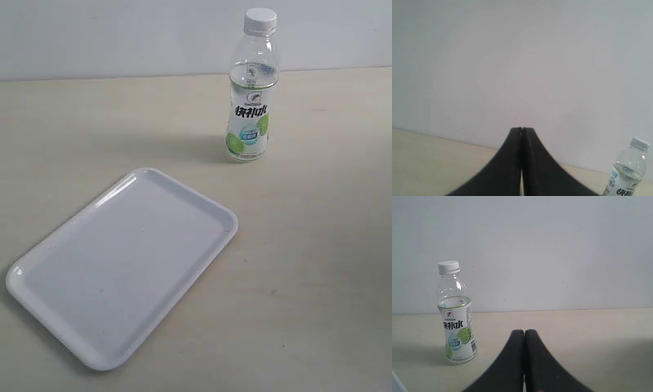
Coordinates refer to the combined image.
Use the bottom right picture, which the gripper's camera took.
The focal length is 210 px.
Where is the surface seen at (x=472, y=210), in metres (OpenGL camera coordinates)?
(-0.145, 0.243, -0.608)

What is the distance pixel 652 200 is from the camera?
562 mm

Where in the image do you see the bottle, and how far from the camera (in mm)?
[457,321], 431 mm

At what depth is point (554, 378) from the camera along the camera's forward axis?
70 mm

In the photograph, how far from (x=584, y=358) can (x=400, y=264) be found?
0.629 meters

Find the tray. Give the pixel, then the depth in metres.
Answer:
(392, 382), 0.444 metres

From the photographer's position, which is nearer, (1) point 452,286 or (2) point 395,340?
(1) point 452,286

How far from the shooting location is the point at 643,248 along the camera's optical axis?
0.618 meters

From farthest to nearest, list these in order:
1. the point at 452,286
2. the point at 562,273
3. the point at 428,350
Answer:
the point at 562,273 → the point at 428,350 → the point at 452,286

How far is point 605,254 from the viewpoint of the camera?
25.02 inches

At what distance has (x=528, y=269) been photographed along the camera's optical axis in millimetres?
675

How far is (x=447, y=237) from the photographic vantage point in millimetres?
648

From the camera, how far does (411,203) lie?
614 mm

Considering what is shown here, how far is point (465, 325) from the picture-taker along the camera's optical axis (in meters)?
0.450

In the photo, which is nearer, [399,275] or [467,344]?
[467,344]

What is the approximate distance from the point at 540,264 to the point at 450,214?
30.3cm

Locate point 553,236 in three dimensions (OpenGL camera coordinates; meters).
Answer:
(0.094, 0.170, -0.625)

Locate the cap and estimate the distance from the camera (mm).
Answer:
(449, 268), 407 mm

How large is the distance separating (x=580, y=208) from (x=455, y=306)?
1.400 feet

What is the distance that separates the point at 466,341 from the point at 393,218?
17.99 inches
